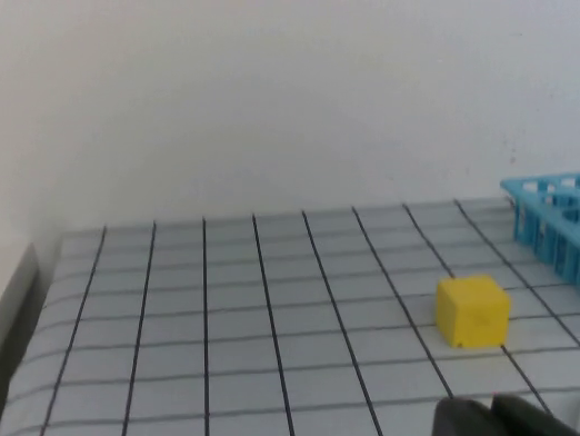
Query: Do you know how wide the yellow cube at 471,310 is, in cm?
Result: 5.2 centimeters
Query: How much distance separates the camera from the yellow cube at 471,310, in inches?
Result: 18.1 inches
